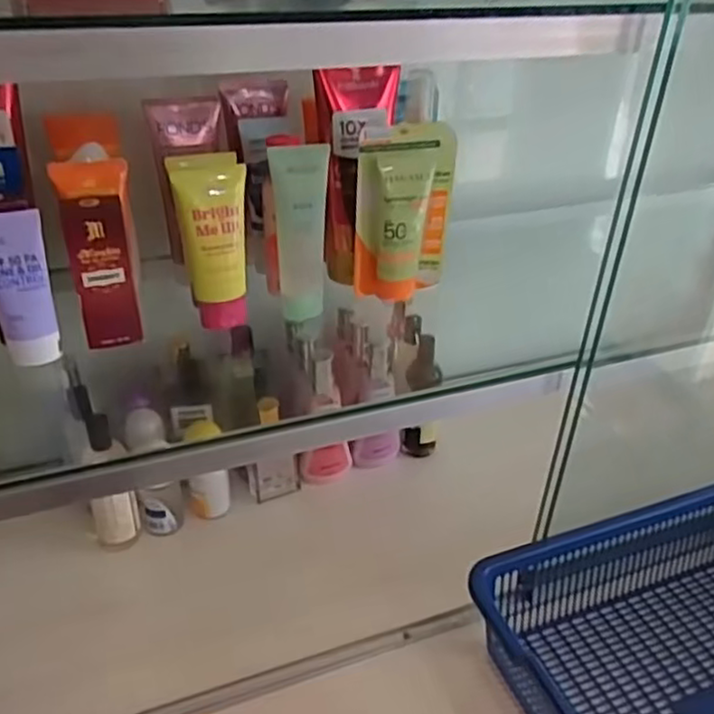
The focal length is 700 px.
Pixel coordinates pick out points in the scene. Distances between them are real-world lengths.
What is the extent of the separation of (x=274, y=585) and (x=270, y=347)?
0.873ft

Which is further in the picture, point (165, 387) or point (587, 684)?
point (165, 387)

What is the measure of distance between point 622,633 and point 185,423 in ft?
1.466

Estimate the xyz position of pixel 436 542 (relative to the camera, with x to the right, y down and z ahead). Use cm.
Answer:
(9.4, 21.9, 82.0)

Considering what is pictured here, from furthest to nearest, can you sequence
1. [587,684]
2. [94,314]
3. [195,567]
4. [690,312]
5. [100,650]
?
1. [690,312]
2. [195,567]
3. [100,650]
4. [587,684]
5. [94,314]

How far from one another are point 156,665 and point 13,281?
42.5 centimetres

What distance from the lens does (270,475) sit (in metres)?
0.716

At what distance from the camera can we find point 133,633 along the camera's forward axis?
0.683 meters

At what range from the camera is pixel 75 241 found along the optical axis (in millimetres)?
474

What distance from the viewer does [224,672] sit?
2.427ft

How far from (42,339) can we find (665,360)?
0.597 metres

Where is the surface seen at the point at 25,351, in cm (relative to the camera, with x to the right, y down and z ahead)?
(-23.6, -0.4, 49.6)

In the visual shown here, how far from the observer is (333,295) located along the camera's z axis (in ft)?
2.514

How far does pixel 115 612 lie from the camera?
674 mm

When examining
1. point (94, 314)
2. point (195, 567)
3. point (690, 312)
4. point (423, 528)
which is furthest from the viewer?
point (690, 312)

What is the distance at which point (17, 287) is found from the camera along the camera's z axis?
475mm

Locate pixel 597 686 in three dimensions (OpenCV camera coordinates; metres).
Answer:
(0.194, 0.265, 0.561)

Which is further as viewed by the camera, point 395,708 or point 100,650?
point 100,650

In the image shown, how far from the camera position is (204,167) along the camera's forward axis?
51.1 cm

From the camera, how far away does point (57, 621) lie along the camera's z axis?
641mm

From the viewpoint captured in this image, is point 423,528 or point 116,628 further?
point 423,528

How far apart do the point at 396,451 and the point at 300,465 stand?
11.1 cm

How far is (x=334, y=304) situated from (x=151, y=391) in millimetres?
215
